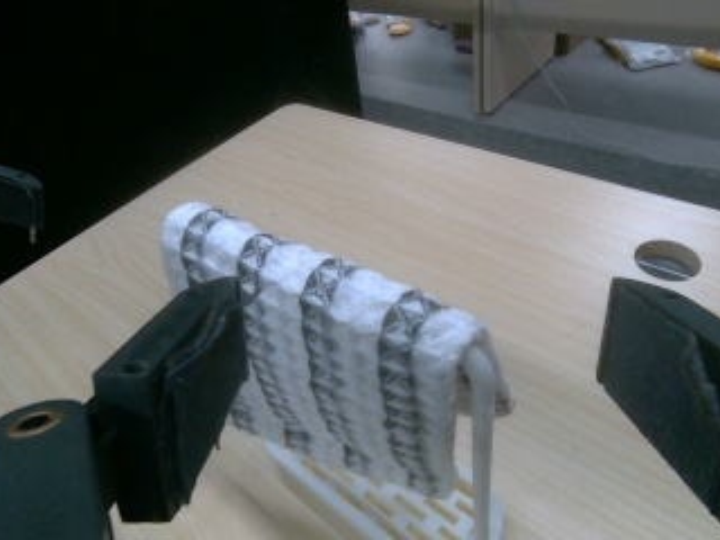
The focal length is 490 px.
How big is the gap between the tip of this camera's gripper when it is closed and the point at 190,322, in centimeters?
5.2

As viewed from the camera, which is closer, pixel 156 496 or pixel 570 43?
pixel 156 496

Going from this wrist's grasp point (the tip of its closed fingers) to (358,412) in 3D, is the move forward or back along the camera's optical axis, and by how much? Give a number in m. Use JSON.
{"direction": "forward", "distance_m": 0.075}

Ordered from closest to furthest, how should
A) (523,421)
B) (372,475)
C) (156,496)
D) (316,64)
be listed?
(156,496) < (372,475) < (523,421) < (316,64)

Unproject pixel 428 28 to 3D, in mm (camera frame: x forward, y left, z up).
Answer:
(2458, -349, 1227)

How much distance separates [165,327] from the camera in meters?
0.077

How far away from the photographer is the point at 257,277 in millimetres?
181

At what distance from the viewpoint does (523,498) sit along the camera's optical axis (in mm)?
287

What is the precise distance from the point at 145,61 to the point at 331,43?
510mm

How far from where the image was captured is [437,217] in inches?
19.04

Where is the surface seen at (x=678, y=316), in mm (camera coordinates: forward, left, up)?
(77, -52, -8)

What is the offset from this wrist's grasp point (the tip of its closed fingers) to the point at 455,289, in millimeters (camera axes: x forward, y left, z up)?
(301, -69, -10)

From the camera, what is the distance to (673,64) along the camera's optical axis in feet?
6.132

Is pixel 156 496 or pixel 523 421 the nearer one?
pixel 156 496

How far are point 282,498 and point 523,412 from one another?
0.167 meters

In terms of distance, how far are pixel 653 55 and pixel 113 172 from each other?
6.551 feet

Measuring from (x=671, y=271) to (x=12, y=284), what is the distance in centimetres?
63.5

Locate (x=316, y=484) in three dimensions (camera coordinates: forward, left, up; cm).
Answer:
(29.2, 2.6, -12.8)

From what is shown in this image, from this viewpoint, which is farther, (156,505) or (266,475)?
(266,475)

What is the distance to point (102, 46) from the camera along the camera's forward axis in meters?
1.058

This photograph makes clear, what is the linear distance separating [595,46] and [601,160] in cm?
87.1

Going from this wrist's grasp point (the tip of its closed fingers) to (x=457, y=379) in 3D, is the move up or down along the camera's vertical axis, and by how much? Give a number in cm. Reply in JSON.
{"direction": "down", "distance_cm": 2.7}

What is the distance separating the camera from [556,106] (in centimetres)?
176.8

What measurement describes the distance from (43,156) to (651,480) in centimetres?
115.1

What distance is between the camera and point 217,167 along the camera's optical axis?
2.039 ft

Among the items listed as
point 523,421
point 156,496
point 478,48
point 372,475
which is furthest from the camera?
point 478,48

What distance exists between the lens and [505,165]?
0.529 meters
